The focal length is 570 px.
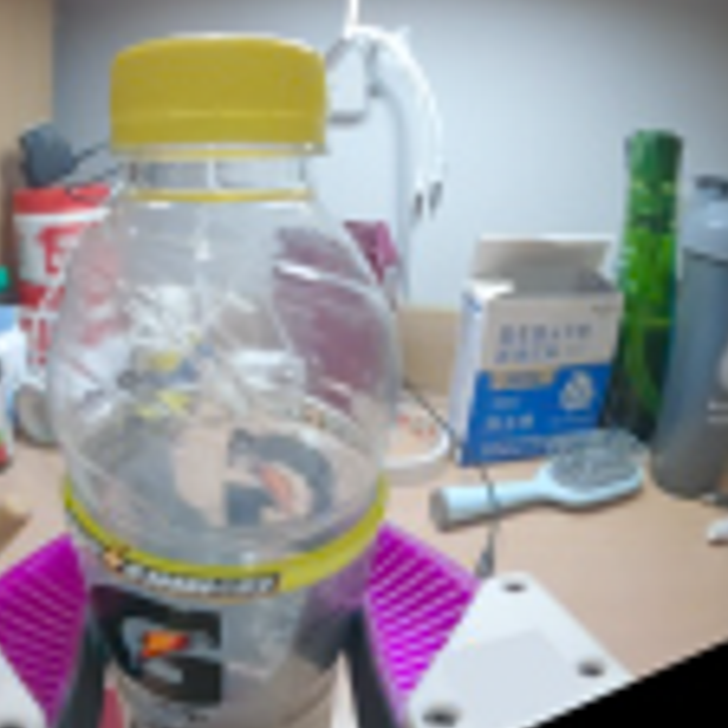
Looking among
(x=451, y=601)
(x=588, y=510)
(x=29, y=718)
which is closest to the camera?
(x=29, y=718)

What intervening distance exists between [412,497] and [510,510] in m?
0.069

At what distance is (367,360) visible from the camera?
91mm

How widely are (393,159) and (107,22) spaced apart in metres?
0.409

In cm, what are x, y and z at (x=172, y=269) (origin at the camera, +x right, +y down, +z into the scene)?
(-2.7, -1.3, 7.7)

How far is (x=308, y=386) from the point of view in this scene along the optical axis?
83 millimetres

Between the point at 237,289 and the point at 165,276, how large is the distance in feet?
0.035

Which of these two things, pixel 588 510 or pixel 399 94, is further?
pixel 399 94

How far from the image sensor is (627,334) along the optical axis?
44.4cm

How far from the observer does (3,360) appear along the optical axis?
0.369 meters

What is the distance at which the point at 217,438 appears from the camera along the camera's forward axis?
7.8 centimetres

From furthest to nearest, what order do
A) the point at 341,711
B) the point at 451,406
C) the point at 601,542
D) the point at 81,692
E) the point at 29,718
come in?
1. the point at 451,406
2. the point at 601,542
3. the point at 341,711
4. the point at 81,692
5. the point at 29,718

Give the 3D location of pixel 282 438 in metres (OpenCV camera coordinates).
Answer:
(-0.011, 0.011, 0.082)

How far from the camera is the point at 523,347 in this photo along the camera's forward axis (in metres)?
0.402

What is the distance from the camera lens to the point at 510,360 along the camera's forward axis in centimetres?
40.3

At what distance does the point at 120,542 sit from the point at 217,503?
22 mm

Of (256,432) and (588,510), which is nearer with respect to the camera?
(256,432)

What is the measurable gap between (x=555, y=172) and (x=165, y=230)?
59.9 cm

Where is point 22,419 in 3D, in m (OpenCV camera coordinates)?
(-0.262, 0.051, 0.386)

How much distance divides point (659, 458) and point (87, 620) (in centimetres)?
42.2

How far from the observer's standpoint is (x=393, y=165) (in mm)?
610

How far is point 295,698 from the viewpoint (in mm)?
115

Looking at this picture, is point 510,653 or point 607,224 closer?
point 510,653
